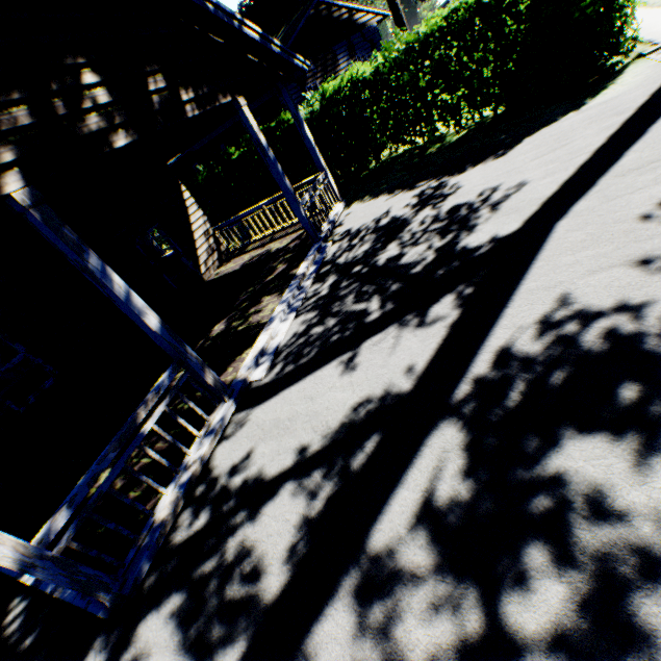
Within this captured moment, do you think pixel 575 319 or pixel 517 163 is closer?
pixel 575 319

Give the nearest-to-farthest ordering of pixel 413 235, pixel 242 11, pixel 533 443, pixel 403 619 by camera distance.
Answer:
1. pixel 403 619
2. pixel 533 443
3. pixel 413 235
4. pixel 242 11

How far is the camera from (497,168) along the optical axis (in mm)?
7110

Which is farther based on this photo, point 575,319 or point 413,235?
point 413,235

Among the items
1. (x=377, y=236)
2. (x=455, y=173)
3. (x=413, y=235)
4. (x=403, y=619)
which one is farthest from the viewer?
(x=455, y=173)

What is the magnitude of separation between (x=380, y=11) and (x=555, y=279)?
2573 centimetres

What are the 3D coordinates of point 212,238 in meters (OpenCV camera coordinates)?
(-4.32, -3.36, 12.23)

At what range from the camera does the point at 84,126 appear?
406cm

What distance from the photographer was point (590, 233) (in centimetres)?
426

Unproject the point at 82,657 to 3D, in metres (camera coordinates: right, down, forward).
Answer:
(-2.46, 3.24, 3.30)

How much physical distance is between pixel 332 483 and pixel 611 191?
5.44 m

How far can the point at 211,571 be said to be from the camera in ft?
10.9

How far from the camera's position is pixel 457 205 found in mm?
6700

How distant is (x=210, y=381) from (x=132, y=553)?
7.04 ft

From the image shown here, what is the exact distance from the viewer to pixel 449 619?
2.21 metres

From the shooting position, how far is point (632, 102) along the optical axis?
250 inches

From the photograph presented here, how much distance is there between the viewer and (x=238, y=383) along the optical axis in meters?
5.32

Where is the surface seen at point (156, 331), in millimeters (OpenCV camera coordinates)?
(-2265, 13, 4339)

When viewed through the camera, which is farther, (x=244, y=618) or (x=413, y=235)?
(x=413, y=235)

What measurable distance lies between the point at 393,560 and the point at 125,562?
3.00m

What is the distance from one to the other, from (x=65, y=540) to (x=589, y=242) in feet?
21.8

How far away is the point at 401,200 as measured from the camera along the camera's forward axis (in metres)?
8.46

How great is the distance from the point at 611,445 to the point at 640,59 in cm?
1016
